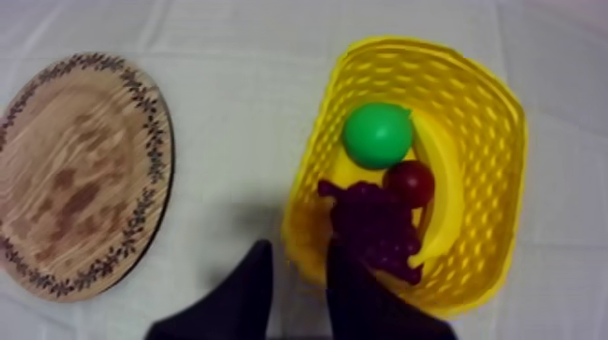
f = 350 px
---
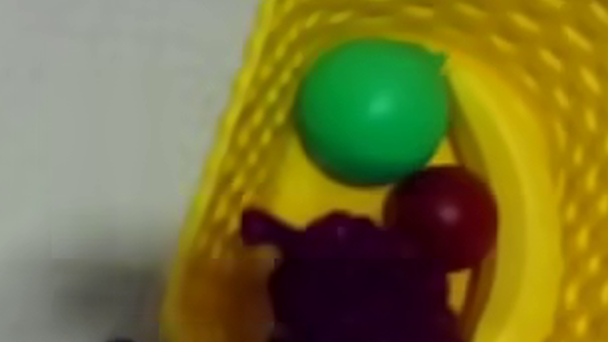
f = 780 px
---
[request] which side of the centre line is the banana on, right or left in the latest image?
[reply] right
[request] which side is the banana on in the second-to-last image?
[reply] right
